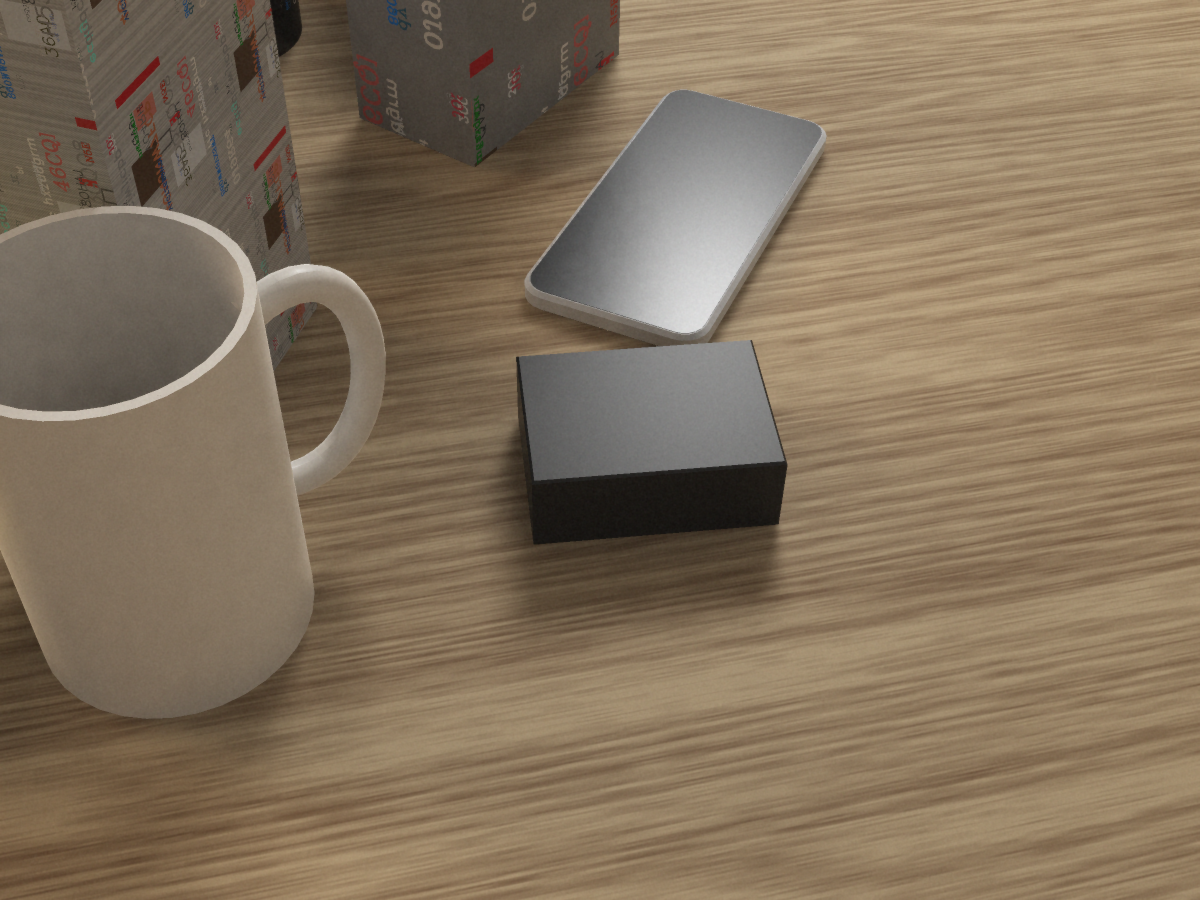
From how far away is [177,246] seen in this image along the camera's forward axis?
0.387 metres

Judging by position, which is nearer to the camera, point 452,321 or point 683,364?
point 683,364

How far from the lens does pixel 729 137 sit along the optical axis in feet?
1.949

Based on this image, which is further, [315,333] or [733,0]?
[733,0]

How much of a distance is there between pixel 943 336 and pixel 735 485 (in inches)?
4.80

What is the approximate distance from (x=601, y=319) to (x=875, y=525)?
12.2 cm

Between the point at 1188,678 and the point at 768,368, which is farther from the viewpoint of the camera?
the point at 768,368

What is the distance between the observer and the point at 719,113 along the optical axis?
606 millimetres

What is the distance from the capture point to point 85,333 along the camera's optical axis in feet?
1.332

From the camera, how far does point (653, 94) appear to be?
2.065ft

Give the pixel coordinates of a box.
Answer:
(648, 442)

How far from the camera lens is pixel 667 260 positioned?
540 millimetres

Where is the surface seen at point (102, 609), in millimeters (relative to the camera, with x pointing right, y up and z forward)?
(-124, -40, 378)

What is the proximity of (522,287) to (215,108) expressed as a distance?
14.4 cm

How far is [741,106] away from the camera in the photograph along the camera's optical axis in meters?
0.609

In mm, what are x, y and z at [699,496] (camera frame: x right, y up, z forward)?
(30, -14, 450)

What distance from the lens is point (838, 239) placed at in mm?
563

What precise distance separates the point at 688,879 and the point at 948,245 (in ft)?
0.915
